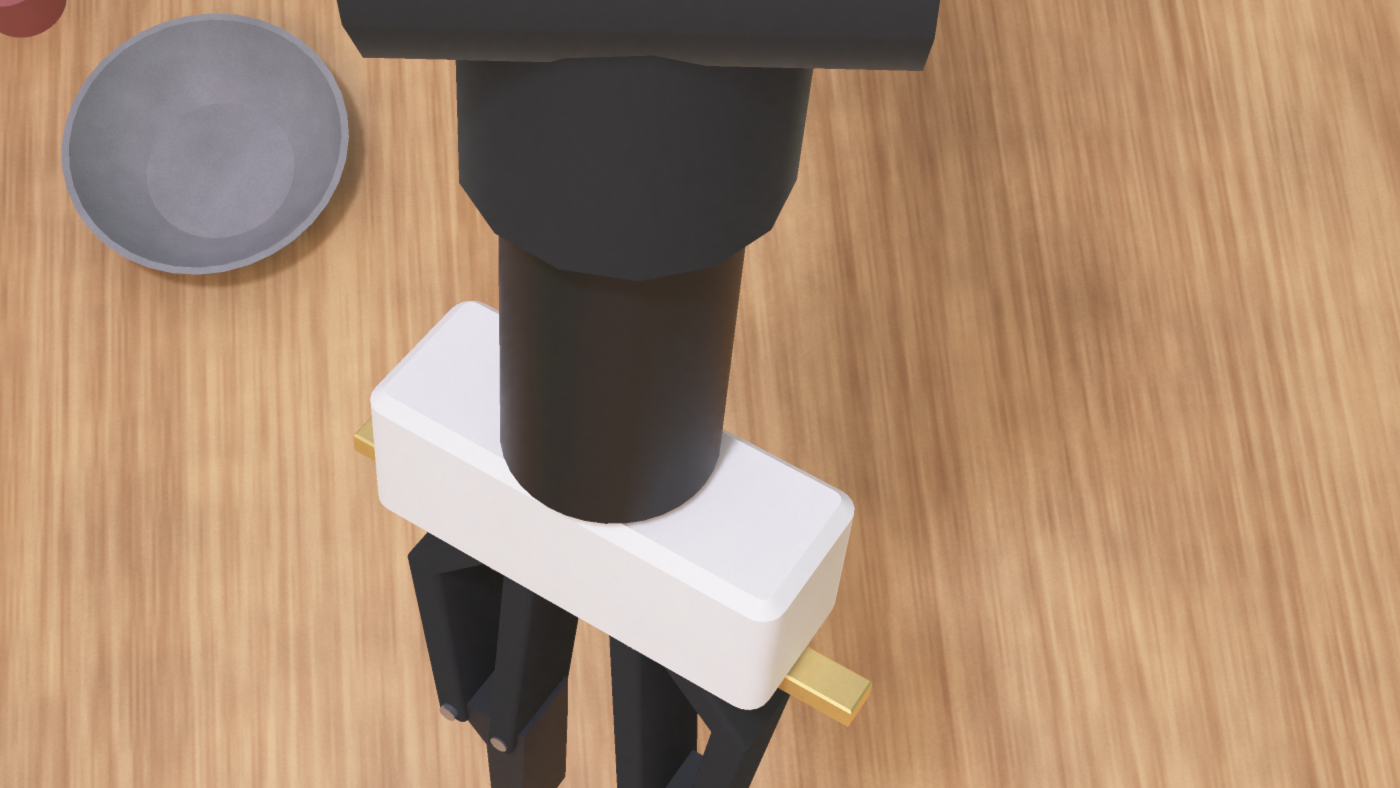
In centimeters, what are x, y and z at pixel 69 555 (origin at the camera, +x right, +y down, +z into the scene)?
(-25.0, 6.4, 82.5)

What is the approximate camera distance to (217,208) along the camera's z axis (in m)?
0.868

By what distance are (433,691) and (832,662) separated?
409 millimetres

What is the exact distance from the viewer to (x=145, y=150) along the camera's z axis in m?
0.875

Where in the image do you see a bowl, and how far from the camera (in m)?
(205, 143), 0.877 m

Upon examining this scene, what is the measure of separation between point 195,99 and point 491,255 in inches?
5.70

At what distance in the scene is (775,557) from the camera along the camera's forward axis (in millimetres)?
394

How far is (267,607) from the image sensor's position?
32.20 inches

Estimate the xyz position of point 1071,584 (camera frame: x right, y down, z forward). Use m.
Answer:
(0.146, 0.075, 0.819)

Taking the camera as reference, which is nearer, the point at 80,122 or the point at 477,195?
the point at 477,195

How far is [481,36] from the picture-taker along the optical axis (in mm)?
286

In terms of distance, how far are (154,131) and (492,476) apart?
0.524 meters

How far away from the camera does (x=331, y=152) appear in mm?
856

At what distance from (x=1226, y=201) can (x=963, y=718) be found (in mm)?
247

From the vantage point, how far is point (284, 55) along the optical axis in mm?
868

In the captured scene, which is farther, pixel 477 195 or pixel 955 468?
pixel 955 468

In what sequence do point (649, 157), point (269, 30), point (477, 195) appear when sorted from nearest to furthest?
point (649, 157) < point (477, 195) < point (269, 30)

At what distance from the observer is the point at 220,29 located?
2.846ft
